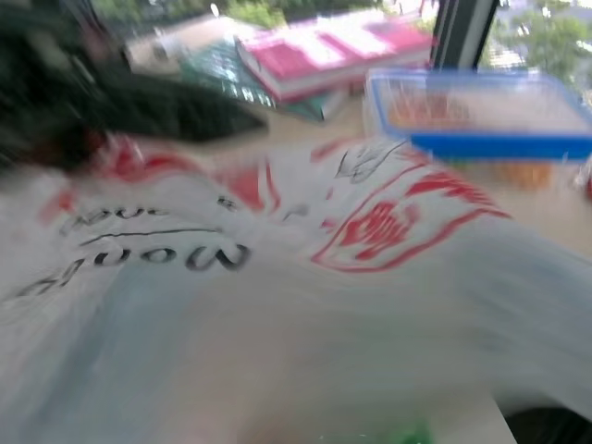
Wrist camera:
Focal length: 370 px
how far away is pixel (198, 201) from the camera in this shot Roughly 8.2 inches
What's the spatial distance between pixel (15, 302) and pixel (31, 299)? Roughly 0.3 inches
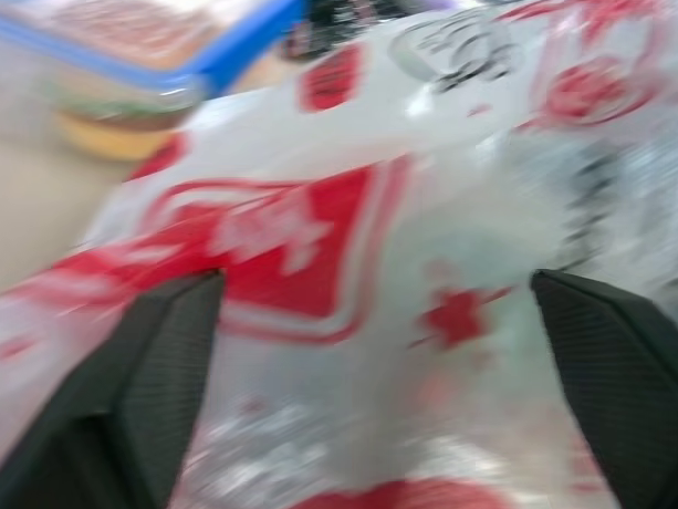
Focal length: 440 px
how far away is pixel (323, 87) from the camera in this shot Roughly 5.1 inches
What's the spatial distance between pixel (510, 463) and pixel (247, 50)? Roughly 8.9 inches
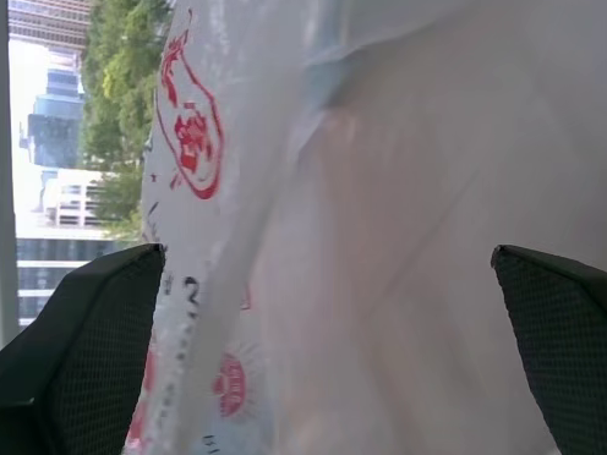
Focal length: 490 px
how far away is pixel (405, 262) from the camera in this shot Roughly 8.6 inches
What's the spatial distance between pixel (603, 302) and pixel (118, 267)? Roughly 3.0 inches
